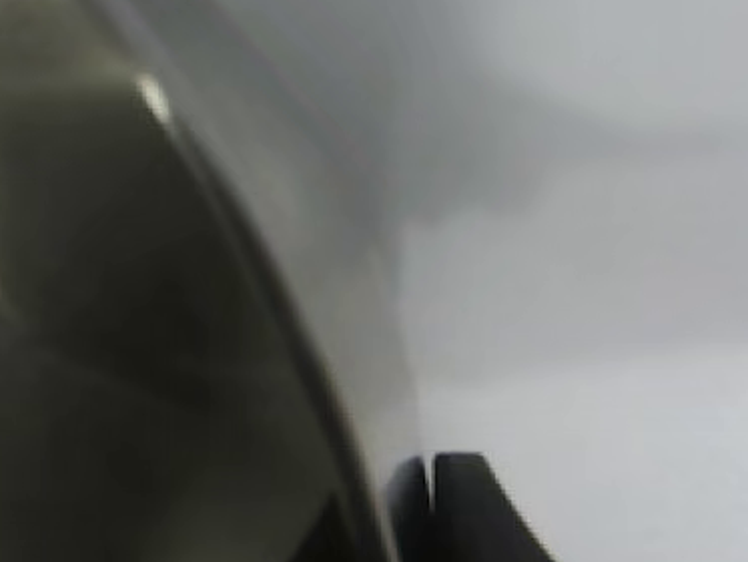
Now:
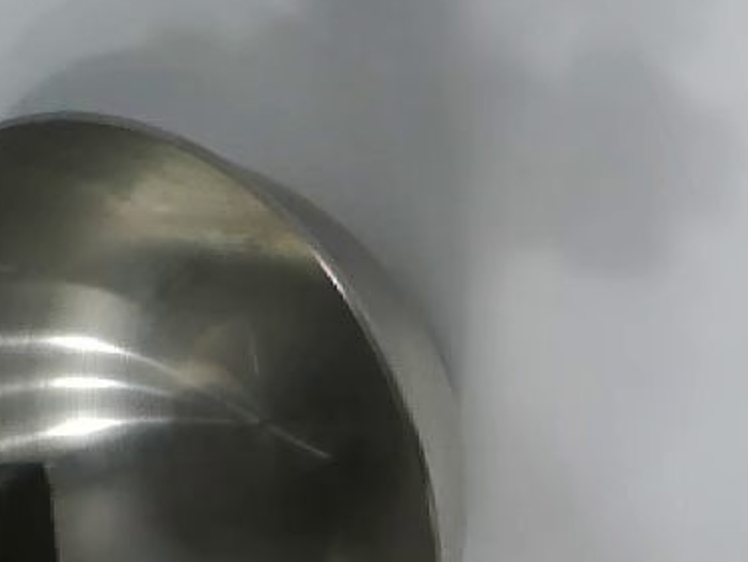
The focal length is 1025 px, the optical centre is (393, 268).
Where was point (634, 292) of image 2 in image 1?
[447, 183]
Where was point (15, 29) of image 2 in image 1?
out of view
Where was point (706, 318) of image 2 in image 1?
[553, 226]
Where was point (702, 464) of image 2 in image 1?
[540, 446]
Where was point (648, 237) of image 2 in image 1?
[469, 98]
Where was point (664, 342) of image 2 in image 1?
[490, 262]
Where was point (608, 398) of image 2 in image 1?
[406, 345]
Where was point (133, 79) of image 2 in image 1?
out of view
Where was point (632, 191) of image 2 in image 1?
[447, 23]
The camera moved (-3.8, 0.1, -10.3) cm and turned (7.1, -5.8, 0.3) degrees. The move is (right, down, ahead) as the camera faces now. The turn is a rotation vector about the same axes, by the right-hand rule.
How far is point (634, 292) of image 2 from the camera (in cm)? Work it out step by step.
Match in image 1: (447, 183)
Lens distortion: small
Corrected for the turn = (447, 183) rotated by (-7.1, 5.8, -0.3) degrees = (552, 310)
Disparity in x = 552 - 634 = -82 px
Pixels from centre = 552 - 393 = 159 px
Depth = (focal length * move right - pixels from centre * move ahead) / disparity = (1025 * (-3.8) - 159 * (-10.3)) / (-82) = (-3895 - (-1637.7)) / (-82) = -2257.3 / (-82) = 27.5 cm
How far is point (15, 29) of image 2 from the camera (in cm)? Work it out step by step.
Match in image 1: out of view, so can't triangulate
Depth: about 36.7 cm
